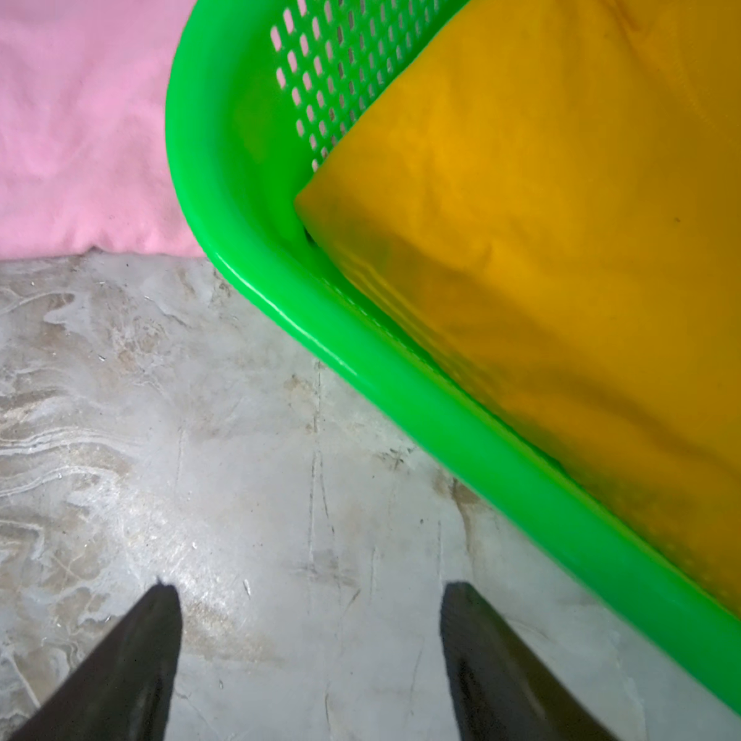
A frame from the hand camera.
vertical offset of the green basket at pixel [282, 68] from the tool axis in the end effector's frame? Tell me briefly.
It's 0.111 m up in the gripper's frame.
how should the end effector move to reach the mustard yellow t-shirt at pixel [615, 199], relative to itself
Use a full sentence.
To touch the mustard yellow t-shirt, the robot must shift its gripper 0.129 m to the right, 0.069 m up and 0.129 m forward.
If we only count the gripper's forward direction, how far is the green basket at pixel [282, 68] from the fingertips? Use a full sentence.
The forward distance from the fingertips along the tool axis to the green basket is 0.116 m.
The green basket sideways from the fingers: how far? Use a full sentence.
I need to move sideways to line up with the green basket, and the move is 0.013 m to the left.
